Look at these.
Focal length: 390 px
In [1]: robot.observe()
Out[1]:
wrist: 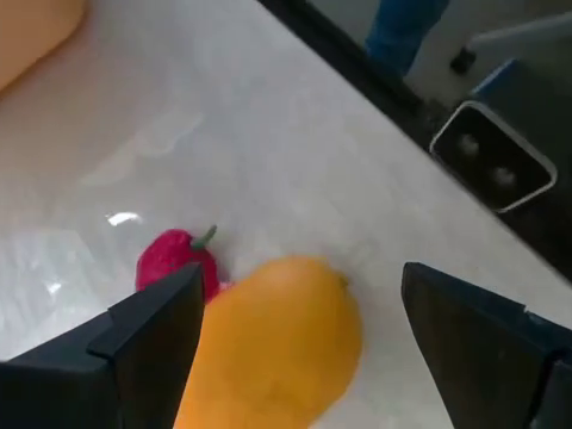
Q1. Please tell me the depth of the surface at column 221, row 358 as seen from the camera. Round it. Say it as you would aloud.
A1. twelve centimetres

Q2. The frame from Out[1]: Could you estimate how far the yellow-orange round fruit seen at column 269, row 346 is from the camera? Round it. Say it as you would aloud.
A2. twelve centimetres

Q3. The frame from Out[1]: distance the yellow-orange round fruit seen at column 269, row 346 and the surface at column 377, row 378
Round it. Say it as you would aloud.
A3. five centimetres

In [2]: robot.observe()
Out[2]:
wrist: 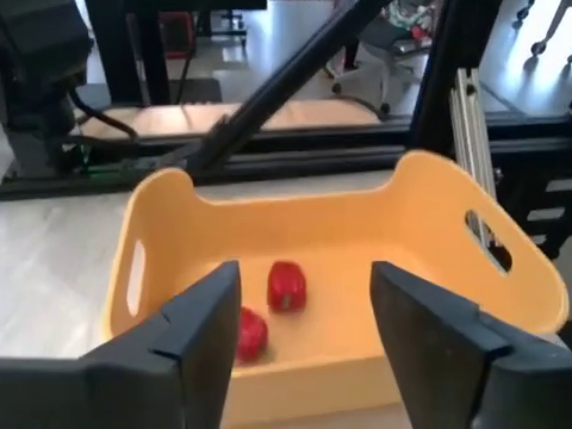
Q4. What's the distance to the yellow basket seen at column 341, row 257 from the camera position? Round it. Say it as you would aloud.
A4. twenty-eight centimetres

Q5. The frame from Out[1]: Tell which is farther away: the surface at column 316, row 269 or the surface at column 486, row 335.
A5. the surface at column 316, row 269

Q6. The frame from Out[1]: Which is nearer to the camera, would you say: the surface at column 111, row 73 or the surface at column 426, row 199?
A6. the surface at column 426, row 199

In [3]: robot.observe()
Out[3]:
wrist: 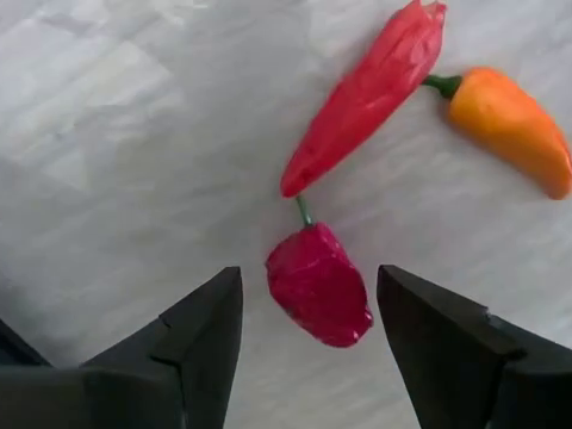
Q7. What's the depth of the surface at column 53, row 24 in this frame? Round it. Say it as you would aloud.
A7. nine centimetres

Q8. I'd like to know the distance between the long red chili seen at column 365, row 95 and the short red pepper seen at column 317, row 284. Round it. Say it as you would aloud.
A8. five centimetres

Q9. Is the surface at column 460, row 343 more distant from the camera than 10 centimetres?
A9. nope

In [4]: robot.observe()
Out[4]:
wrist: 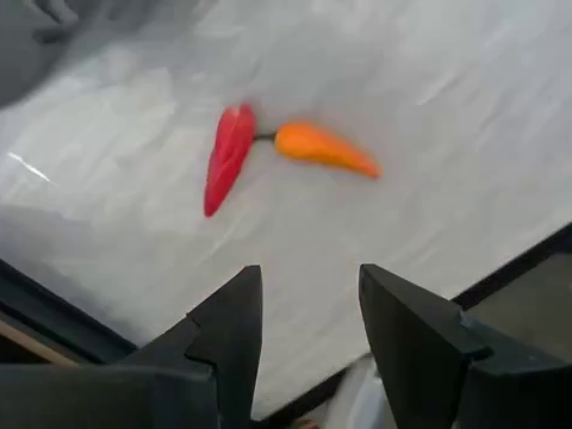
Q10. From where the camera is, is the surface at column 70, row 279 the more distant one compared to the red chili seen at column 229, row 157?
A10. yep

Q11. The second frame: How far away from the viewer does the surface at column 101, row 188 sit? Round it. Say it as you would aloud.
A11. thirty-four centimetres

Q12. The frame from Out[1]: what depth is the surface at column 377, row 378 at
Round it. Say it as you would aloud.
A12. fifteen centimetres

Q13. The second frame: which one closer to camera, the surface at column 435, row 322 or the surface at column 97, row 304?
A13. the surface at column 435, row 322

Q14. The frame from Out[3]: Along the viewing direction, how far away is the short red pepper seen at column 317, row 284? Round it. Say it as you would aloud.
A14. ten centimetres

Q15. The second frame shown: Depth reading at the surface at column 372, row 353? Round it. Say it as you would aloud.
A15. fourteen centimetres

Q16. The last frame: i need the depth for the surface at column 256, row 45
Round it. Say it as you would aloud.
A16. sixteen centimetres

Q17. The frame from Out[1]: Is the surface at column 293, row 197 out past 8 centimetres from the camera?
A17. yep

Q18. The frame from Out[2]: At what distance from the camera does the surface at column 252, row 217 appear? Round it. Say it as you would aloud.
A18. twenty-six centimetres

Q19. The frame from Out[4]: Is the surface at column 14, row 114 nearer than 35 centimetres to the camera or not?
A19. yep

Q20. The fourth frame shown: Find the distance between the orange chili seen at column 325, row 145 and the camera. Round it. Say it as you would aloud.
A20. seventeen centimetres

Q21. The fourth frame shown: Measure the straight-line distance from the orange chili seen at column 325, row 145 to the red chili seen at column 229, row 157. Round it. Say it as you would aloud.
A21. four centimetres

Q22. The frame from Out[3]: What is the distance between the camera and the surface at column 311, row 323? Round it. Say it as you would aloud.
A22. eleven centimetres

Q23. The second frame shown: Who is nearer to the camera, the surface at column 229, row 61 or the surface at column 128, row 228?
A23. the surface at column 128, row 228

